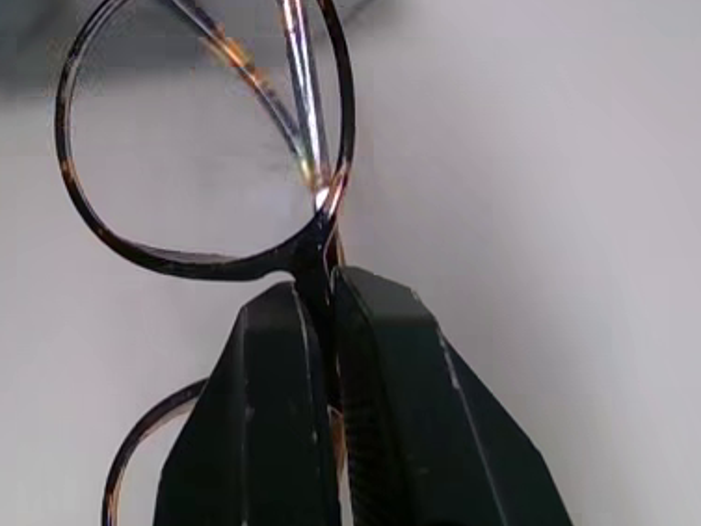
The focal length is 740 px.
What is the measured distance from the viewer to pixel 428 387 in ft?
0.234

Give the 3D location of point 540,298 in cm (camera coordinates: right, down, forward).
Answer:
(5.5, 1.0, 22.6)

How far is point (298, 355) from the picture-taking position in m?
0.075

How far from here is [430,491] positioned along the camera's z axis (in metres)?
0.063

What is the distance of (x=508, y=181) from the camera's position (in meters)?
0.233

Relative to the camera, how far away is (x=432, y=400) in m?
0.070

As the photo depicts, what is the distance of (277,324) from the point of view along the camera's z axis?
81 millimetres

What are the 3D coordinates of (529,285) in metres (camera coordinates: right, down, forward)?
(0.052, 0.006, 0.225)

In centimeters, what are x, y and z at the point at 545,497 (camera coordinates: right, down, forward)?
(1.7, 2.0, 6.7)

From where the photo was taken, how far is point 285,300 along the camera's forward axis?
0.286 feet

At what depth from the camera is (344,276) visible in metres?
0.094

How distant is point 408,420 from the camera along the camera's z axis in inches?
2.66
